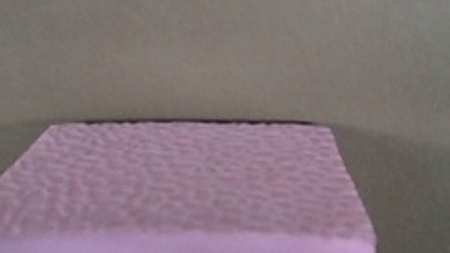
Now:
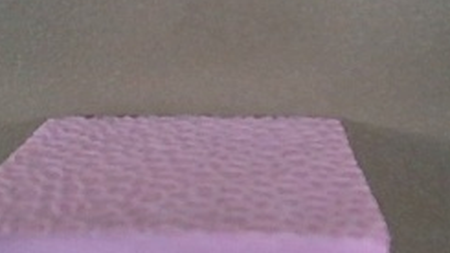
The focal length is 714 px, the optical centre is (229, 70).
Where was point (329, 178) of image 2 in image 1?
moved
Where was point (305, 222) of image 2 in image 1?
moved
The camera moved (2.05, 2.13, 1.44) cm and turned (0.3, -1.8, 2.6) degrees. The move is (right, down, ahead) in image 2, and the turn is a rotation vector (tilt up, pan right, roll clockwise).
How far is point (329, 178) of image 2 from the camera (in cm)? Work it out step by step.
In image 1: it moved, so can't triangulate
Depth ≈ 10.9 cm
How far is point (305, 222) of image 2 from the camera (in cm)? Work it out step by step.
In image 1: it moved, so can't triangulate
Depth ≈ 9.2 cm
